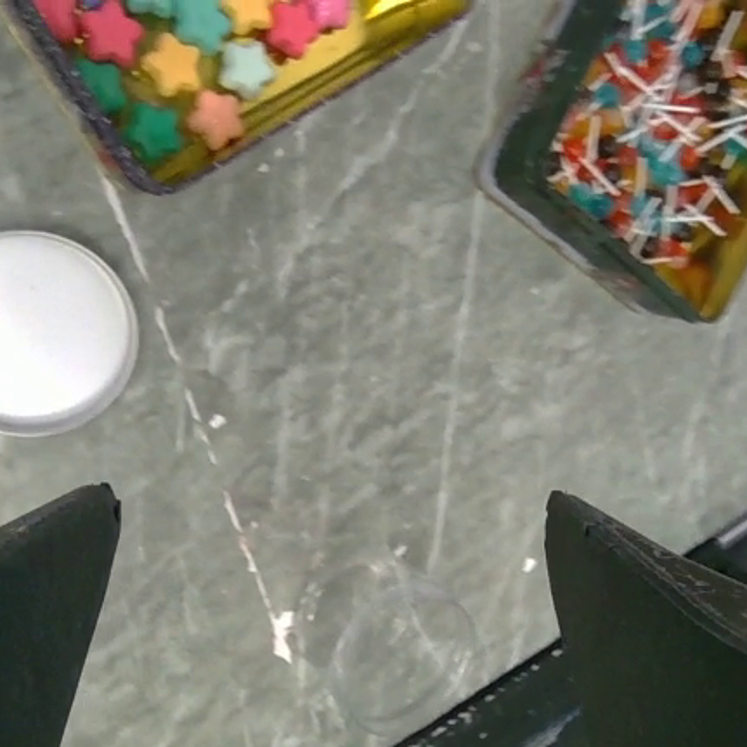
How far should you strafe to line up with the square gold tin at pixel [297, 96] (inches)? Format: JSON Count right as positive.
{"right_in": -0.9}
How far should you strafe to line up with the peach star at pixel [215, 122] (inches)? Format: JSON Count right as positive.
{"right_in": -2.2}
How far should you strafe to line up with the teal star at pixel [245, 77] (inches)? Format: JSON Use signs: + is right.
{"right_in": -1.7}
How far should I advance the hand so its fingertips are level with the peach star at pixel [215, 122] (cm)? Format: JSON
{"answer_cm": 21.4}
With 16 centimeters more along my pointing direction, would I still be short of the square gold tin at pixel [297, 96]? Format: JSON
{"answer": true}
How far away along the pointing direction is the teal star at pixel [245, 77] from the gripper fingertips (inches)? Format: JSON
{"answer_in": 8.9}
